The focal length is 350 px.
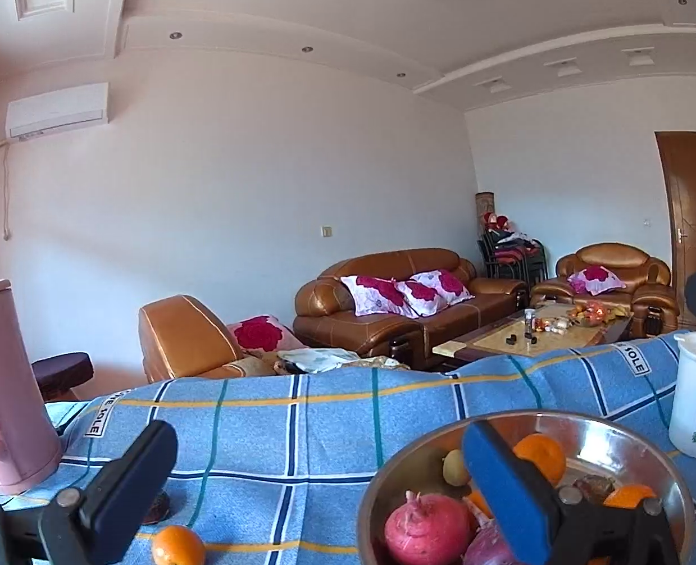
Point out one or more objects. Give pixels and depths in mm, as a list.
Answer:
- steel bowl [385, 502]: 192 mm
- loose orange [177, 550]: 146 mm
- pink round fruit [427, 530]: 145 mm

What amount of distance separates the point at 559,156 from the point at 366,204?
255.7 cm

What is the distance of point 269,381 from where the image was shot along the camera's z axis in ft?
1.096

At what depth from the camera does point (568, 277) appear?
314.1 cm

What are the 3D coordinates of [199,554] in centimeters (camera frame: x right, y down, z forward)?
(-9.3, 17.2, 15.3)

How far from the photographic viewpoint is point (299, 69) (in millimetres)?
2830

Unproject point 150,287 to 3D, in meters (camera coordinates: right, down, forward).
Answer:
(-1.365, 0.002, 2.118)

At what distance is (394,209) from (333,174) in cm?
76.5

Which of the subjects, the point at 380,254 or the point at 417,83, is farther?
the point at 417,83

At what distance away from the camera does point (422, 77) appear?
3.449m

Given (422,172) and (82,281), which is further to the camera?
(422,172)

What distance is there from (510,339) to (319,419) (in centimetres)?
149.6

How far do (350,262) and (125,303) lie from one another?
180.2cm

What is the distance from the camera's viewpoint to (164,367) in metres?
1.084

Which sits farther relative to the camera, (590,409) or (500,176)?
(500,176)

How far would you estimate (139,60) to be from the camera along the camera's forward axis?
6.392 ft

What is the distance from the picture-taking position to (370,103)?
3330mm

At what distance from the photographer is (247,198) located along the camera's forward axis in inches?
100.78
